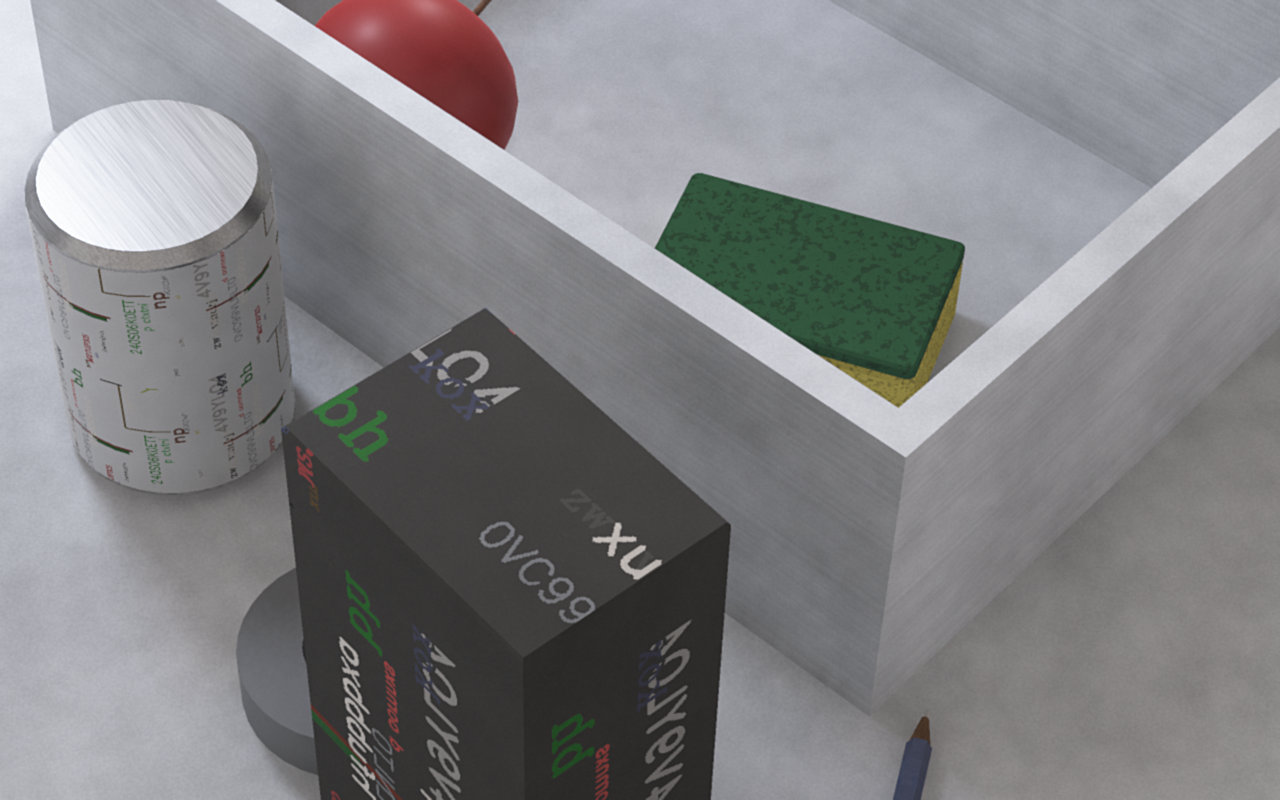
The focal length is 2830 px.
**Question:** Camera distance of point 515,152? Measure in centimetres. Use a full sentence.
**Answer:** Seen from the camera, point 515,152 lies at a depth of 101.8 cm.

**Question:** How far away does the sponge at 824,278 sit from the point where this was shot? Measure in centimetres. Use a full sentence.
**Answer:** Relative to the camera, the sponge at 824,278 sits at a depth of 93.2 cm.

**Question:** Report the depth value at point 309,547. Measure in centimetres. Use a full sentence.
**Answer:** The range from the camera to point 309,547 is 71.8 cm.

